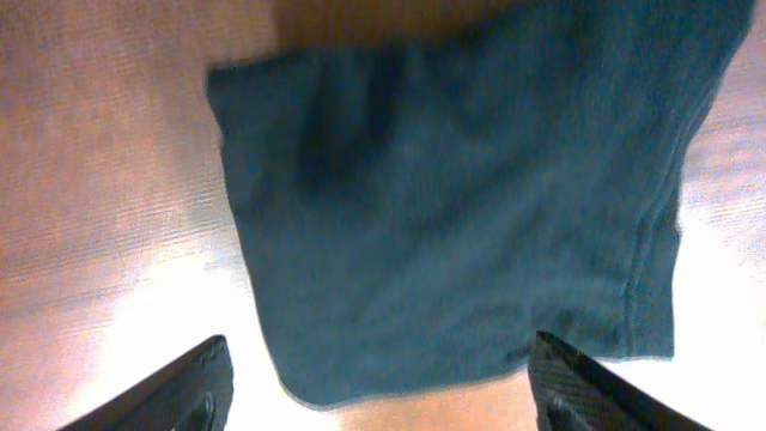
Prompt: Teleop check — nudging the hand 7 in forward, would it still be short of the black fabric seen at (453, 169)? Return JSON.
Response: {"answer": false}

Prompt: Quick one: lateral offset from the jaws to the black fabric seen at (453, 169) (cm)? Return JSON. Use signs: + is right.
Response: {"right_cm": 3.1}

